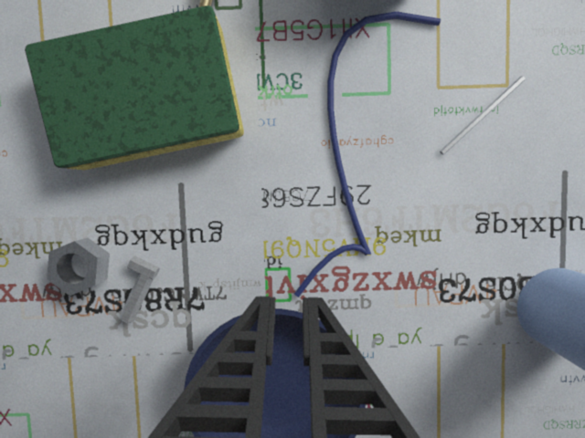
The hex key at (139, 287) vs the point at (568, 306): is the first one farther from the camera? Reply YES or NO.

YES

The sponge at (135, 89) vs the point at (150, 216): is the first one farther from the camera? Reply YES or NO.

NO

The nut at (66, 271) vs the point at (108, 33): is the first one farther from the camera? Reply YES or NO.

YES

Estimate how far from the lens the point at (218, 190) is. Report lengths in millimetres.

209 mm

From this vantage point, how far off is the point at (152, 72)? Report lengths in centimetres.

18.0 cm

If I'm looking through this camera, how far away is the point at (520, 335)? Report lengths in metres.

0.216 m

